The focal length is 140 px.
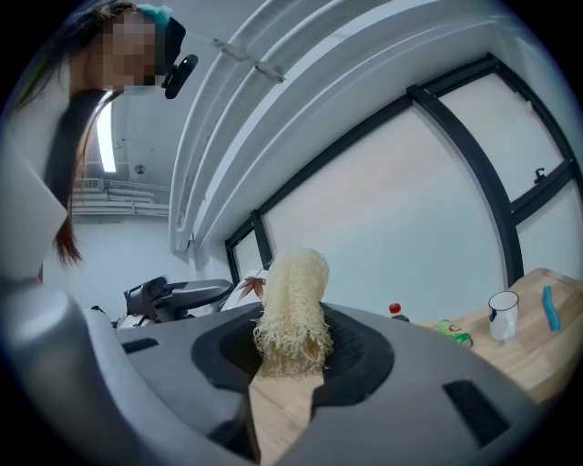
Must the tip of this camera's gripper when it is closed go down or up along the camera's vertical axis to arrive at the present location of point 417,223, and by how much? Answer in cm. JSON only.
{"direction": "up", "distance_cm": 11.0}

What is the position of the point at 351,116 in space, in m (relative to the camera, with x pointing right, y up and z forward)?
(0.355, 0.728, 0.655)

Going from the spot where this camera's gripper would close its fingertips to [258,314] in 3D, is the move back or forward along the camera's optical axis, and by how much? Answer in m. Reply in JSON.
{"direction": "back", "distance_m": 0.025}

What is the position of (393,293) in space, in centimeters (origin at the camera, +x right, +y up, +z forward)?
(58.0, -34.6, 66.2)

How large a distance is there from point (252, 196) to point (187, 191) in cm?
170.5

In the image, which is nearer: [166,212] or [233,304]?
[233,304]

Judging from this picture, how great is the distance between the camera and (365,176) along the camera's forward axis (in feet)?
2.51

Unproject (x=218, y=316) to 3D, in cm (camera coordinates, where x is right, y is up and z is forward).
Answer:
(-4.6, -5.1, 7.1)

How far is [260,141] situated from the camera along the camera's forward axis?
87.6 cm

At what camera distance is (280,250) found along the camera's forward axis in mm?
1296

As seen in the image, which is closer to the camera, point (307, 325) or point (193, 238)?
point (307, 325)

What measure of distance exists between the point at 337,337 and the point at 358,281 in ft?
2.85

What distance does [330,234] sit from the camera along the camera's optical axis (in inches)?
37.16

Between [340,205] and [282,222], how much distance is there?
568mm

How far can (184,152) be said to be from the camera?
73.9 centimetres

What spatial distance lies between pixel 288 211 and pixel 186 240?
1913mm

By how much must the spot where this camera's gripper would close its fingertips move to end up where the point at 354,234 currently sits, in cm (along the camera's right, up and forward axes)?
(39.5, 5.2, 72.0)

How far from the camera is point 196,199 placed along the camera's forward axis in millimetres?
1245

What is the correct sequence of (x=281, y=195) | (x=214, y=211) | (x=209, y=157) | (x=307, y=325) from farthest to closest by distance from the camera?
(x=214, y=211) > (x=281, y=195) > (x=209, y=157) > (x=307, y=325)

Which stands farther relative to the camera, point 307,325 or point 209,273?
point 209,273

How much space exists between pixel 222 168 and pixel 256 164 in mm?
347

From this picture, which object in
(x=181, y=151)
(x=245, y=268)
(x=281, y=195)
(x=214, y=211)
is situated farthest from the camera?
(x=245, y=268)

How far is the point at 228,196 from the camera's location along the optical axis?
4.292ft

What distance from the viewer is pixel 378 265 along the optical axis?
0.73m

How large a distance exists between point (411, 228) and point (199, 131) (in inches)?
54.35

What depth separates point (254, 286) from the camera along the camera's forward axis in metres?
0.13

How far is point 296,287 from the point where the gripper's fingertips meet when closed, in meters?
0.02
